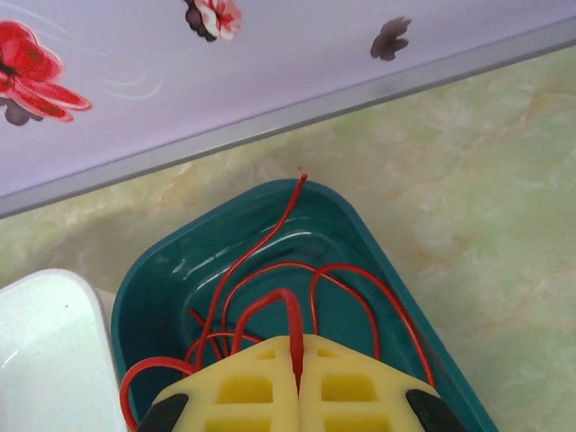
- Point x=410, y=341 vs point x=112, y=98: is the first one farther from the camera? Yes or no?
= no
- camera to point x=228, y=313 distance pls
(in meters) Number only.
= 0.260
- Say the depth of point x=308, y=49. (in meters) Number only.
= 0.285
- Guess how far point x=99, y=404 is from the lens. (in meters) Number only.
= 0.260
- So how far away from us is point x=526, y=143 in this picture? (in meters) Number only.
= 0.257
